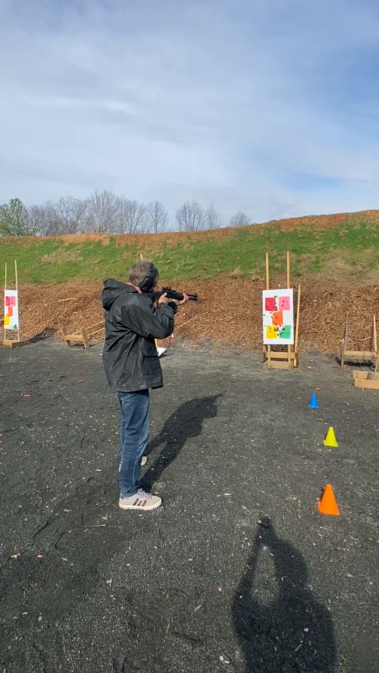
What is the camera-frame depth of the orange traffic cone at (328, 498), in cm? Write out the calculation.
Opposite edges: (327, 484), (336, 516)
Actual size parallel to the image plane ~ 28.9 cm
Size in the image = sqrt((336 - 327)**2 + (516 - 484)**2) = 33 px
Focal length ~ 390 px
Distance = focal length * actual size / size in the image = 390 * 28.9 / 33 = 341.5 cm
